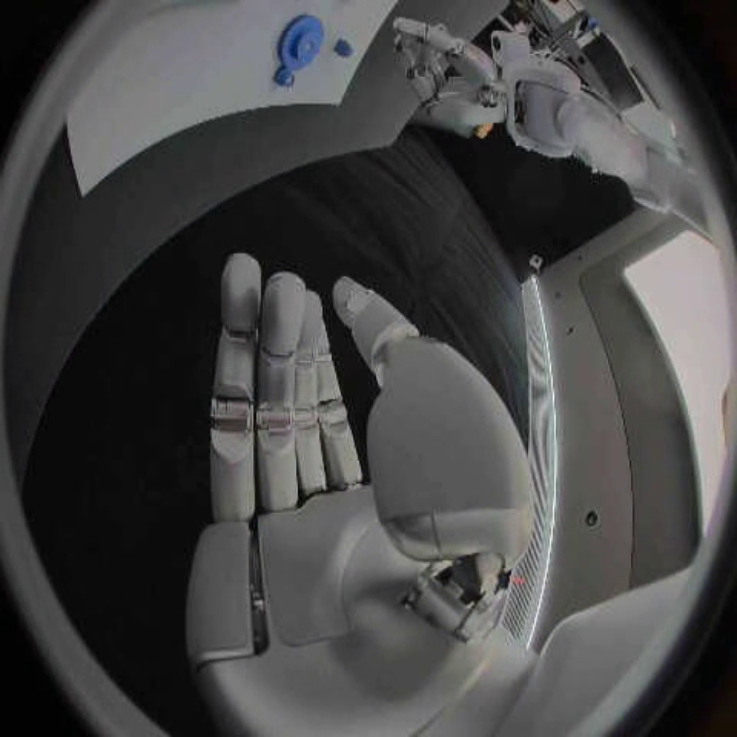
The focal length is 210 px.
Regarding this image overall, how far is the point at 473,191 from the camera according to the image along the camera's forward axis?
1820 millimetres

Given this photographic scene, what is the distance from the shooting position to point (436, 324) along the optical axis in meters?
0.993

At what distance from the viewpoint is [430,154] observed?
1.469 m

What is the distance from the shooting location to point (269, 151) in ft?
0.787

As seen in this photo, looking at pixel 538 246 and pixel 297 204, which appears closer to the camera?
pixel 297 204

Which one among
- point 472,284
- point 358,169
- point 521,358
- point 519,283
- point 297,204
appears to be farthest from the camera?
point 519,283

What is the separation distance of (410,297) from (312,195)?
56.0 centimetres

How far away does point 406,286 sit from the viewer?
0.920 metres

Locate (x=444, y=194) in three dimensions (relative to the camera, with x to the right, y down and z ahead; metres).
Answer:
(0.672, -1.147, 1.396)

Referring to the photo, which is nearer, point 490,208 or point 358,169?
point 358,169

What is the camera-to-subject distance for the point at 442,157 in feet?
5.380

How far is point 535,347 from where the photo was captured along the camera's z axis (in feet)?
5.670

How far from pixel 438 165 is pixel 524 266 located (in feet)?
5.262

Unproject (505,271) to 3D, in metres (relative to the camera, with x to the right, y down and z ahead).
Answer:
(1.586, -0.868, 1.880)

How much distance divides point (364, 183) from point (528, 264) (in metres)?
2.459

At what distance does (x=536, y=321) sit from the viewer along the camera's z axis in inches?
72.21

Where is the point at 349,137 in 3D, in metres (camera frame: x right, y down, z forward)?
(-0.031, -0.439, 0.374)

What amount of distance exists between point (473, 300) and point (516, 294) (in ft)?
4.213

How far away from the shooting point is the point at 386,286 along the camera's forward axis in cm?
85.1

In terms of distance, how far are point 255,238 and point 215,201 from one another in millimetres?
397

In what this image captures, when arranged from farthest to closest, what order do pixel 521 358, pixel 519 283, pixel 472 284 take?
pixel 519 283 > pixel 521 358 > pixel 472 284

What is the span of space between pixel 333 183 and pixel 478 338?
1096mm

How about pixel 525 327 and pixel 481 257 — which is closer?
pixel 481 257
